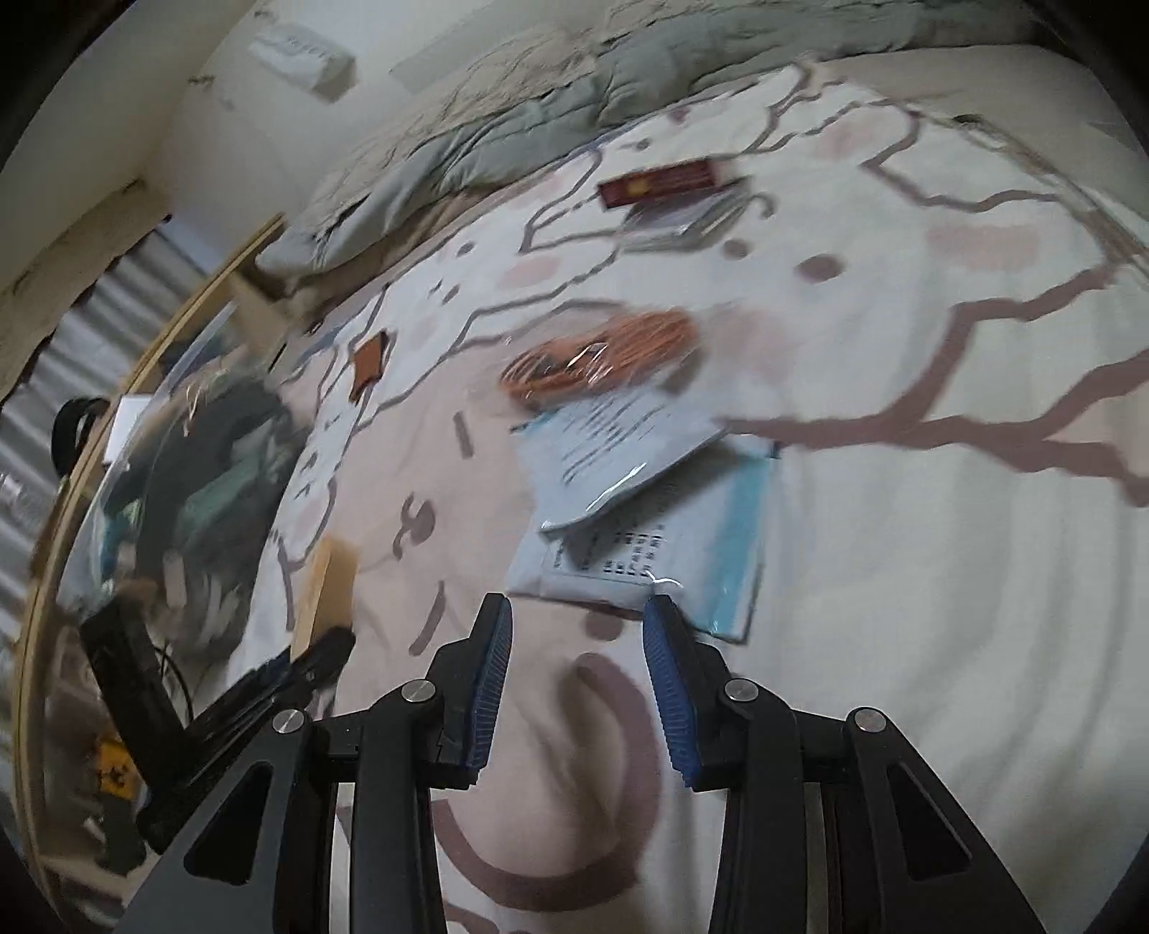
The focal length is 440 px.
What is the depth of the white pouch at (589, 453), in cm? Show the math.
True span ≈ 6.8 cm
Opposite edges: (532, 484), (687, 401)
Apparent span = √((687 − 532)² + (484 − 401)²) = 176 px
Distance = focal length × true span ÷ apparent span = 440 × 6.8 ÷ 176 = 17.0 cm
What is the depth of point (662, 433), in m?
0.153
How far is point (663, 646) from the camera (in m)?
0.092
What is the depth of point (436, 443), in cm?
24.9
